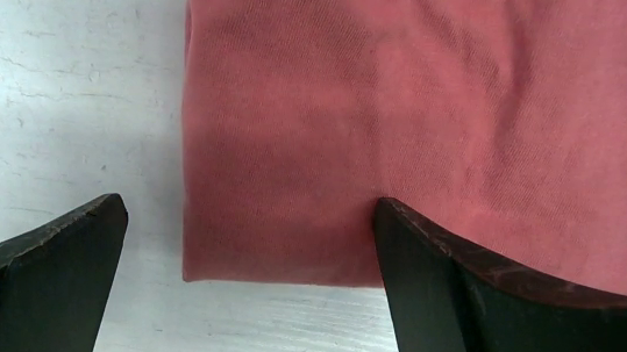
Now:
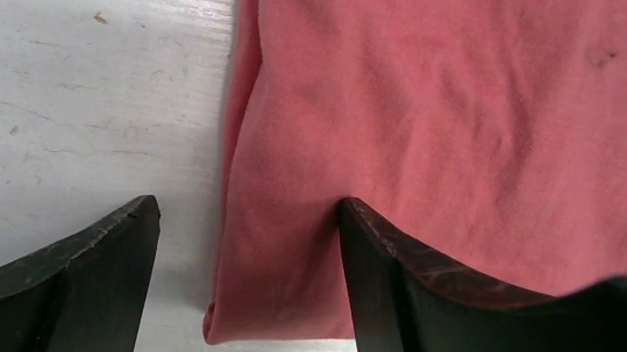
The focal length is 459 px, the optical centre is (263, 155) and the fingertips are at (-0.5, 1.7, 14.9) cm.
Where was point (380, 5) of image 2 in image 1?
out of view
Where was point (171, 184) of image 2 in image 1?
[137, 125]
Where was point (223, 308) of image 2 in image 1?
[197, 255]
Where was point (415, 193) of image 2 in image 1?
[399, 134]
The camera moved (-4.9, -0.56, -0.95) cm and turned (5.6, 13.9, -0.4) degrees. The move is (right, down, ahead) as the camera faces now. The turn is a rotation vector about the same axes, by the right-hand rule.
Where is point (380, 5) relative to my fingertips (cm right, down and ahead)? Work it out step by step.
In image 1: out of view, so can't triangulate
Estimated depth ≈ 13.9 cm
Right of the camera = (x - centre x) × depth / focal length = (380 - 263) × 13.9 / 459 = 3.5 cm
Down from the camera = (y - centre y) × depth / focal length = (5 - 155) × 13.9 / 459 = -4.5 cm
From the fingertips = (right, down, depth) - fingertips = (3.5, -4.5, 13.9) - (-0.5, 1.7, 14.9) = (4.0, -6.2, -1.0) cm
Is that point where the fingertips would close? no
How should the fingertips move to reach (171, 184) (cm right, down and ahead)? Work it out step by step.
In image 1: (137, 125)
Lens distortion: small
With the camera's turn undone = (137, 125) rotated by (-5.6, -13.9, 0.4) degrees = (6, 168)
Parallax in x = 6 - 171 = -165 px
Pixels from centre = 6 - 263 = -257 px
Depth = (focal length × move right - pixels from centre × move ahead) / parallax = (459 × (-4.9) - (-257) × (-0.95)) / (-165) = (-2249.1 - 244.15) / (-165) = -2493.25 / (-165) = 15.1 cm
Right of the camera = (x - centre x) × depth / focal length = (171 - 263) × 15.1 / 459 = -3.0 cm
Down from the camera = (y - centre y) × depth / focal length = (184 - 155) × 15.1 / 459 = 1.0 cm
From the fingertips = (right, down, depth) - fingertips = (-3.0, 1.0, 15.1) - (-0.5, 1.7, 14.9) = (-2.5, -0.7, 0.2) cm
Is that point where the fingertips would close? maybe
